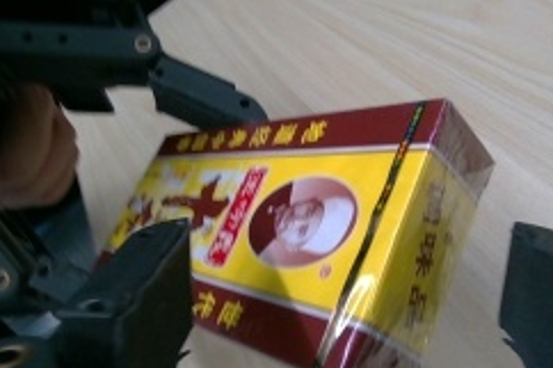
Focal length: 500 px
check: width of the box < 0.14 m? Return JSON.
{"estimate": true}
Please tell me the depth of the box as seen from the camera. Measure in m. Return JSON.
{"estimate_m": 0.111}
